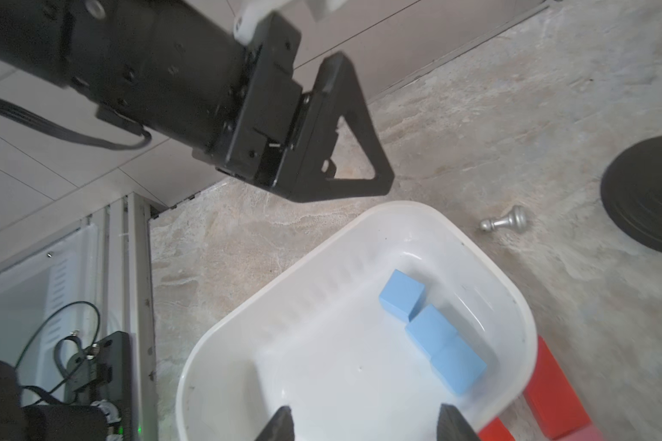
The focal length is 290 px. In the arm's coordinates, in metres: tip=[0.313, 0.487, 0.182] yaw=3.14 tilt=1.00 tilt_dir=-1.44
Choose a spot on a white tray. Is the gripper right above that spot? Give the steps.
White tray: pixel (215, 350)
Spot straight below the gripper: (408, 425)
Error right in the picture ~ -0.153 m
Error up in the picture ~ 0.051 m
Picture right, in the arm's axes = (cos(yaw), sin(yaw)) = (cos(3.14), sin(3.14)) = (-1.000, 0.002)
Picture up, in the arm's axes = (-sin(yaw), cos(yaw)) = (-0.002, -1.000)
Move = error right * picture right + error up * picture up = -0.153 * (-1.000, 0.002) + 0.051 * (-0.002, -1.000) = (0.153, -0.051) m
Target = tip + move = (0.313, 0.487) + (0.153, -0.051) = (0.466, 0.436) m
Length of the move = sqrt(0.153**2 + (-0.051)**2) = 0.161 m
Lined up (within 0.02 m)? 0.161 >= 0.02, so no
